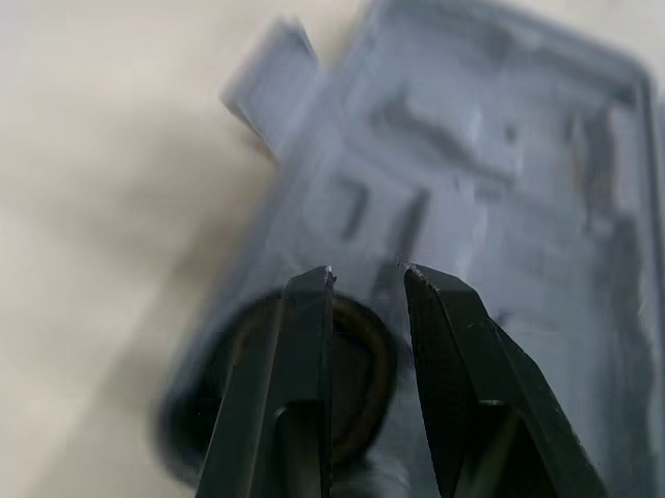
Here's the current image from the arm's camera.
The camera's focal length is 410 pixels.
closer one (the spot at (626, 102), the spot at (357, 369)): spot at (357, 369)
depth to the black tape roll at (357, 349) (meters): 0.102
lens-to-spot at (235, 93) distance (meters): 0.109
nearer item, the spot at (555, 101) vs the spot at (642, 229): spot at (642, 229)
point-to-point distance the spot at (235, 93)–the spot at (555, 101) (meters): 0.132
